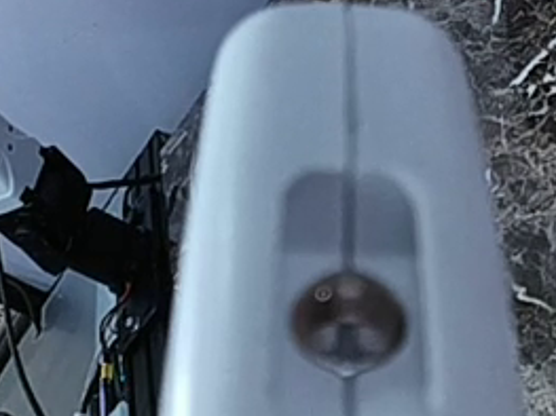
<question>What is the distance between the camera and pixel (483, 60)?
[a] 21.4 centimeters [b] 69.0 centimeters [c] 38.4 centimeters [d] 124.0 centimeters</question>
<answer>[c]</answer>
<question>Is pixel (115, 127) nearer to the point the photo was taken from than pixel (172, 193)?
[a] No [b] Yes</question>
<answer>[a]</answer>
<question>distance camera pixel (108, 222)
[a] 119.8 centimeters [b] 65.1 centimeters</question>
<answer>[b]</answer>
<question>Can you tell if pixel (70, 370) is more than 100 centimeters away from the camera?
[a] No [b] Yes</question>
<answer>[a]</answer>
